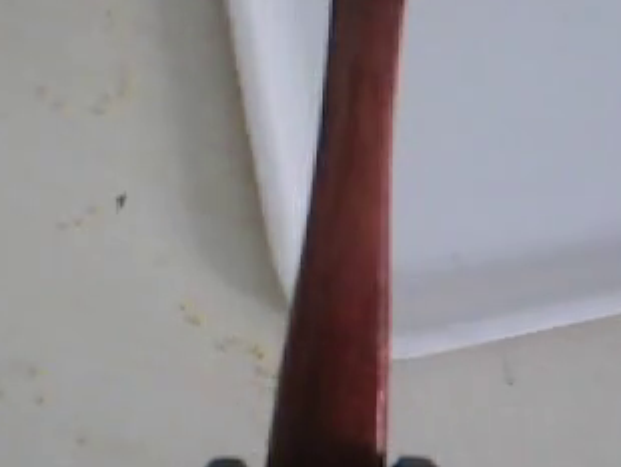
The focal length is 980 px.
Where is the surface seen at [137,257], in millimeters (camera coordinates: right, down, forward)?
(-45, 6, 258)

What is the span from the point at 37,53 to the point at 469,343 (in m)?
0.135

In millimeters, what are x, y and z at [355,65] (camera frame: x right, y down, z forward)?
(5, -18, 108)

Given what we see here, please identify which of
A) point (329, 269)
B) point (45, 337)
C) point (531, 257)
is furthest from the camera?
point (531, 257)

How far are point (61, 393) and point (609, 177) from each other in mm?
161

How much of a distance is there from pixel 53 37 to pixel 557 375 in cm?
16.3

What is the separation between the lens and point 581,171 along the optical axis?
278 millimetres

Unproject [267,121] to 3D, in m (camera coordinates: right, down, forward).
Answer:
(-0.011, -0.029, 0.260)

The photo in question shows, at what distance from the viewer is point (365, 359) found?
10.6 cm

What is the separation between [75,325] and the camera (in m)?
0.254

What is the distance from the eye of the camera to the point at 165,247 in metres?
0.259

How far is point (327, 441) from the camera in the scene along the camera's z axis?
104 millimetres

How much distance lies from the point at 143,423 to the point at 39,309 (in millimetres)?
39

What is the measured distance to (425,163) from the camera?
0.271 m

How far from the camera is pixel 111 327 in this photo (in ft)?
0.836

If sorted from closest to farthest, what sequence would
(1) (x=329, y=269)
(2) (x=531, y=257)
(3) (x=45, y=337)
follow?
(1) (x=329, y=269) → (3) (x=45, y=337) → (2) (x=531, y=257)

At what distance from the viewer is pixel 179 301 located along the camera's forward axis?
0.258 meters

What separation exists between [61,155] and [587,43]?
149mm

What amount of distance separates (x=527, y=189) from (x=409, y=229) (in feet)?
0.118

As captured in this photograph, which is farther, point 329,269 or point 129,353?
point 129,353

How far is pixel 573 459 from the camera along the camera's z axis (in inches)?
10.62

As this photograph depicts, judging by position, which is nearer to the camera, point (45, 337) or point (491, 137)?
point (45, 337)
